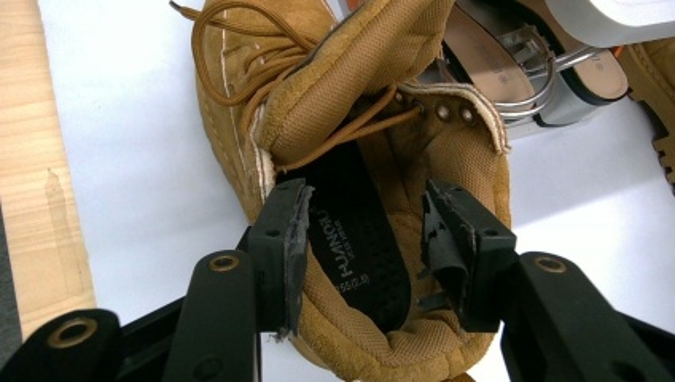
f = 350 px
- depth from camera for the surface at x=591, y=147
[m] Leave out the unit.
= 0.341
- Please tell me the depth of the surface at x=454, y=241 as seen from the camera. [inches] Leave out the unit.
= 3.4
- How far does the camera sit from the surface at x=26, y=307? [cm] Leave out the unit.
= 22.0
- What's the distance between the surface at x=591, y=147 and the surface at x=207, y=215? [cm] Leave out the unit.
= 36.3
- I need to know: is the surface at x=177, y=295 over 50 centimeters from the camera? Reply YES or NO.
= NO.
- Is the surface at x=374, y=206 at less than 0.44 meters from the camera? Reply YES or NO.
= YES.
